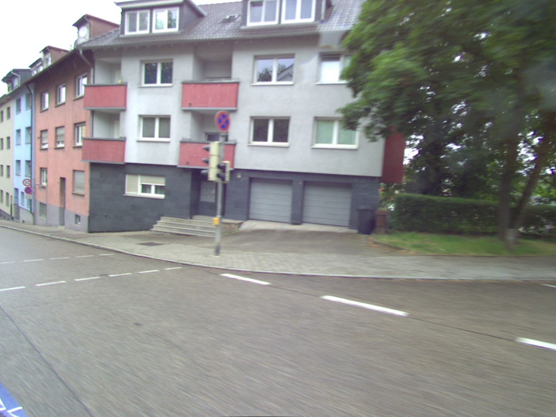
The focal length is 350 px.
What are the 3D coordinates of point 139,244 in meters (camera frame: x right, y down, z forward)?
(-5.54, 1.40, 13.62)

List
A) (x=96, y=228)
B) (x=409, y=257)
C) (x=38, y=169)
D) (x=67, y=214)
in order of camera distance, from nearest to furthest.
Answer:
1. (x=409, y=257)
2. (x=96, y=228)
3. (x=67, y=214)
4. (x=38, y=169)

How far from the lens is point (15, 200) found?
3223 cm

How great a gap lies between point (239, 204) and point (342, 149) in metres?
5.30

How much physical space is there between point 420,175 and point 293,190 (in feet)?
34.5

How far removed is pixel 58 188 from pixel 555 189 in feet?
117

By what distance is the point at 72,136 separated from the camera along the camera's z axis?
20.7 meters

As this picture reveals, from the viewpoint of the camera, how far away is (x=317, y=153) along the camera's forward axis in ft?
49.4

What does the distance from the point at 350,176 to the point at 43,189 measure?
23.3 m

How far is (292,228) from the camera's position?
15.1 meters

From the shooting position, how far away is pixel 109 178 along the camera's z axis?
59.4 ft

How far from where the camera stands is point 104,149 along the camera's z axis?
17.7m

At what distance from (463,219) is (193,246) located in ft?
33.6

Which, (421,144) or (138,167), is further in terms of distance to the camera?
(421,144)

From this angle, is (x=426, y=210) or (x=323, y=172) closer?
(x=426, y=210)

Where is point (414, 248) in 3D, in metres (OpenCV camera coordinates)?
(4.08, 1.16, 10.61)

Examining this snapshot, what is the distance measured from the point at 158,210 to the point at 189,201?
1.84 meters

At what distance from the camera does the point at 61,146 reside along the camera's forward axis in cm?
2268

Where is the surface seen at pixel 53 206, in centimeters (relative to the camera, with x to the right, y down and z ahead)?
(-1579, -16, 2367)

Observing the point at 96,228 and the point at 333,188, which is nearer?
the point at 333,188

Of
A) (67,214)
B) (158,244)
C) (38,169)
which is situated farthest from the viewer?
(38,169)

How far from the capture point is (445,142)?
72.2ft

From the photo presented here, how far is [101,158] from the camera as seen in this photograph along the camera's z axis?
17.7 m
